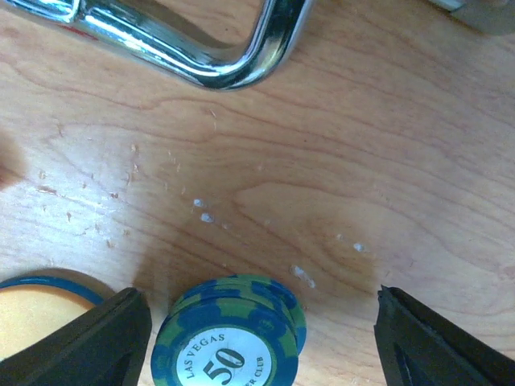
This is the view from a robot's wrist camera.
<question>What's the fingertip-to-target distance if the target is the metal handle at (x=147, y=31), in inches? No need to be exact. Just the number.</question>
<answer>3</answer>
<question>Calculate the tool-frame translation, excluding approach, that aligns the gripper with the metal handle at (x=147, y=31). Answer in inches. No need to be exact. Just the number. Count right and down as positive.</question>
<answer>-1, -3</answer>
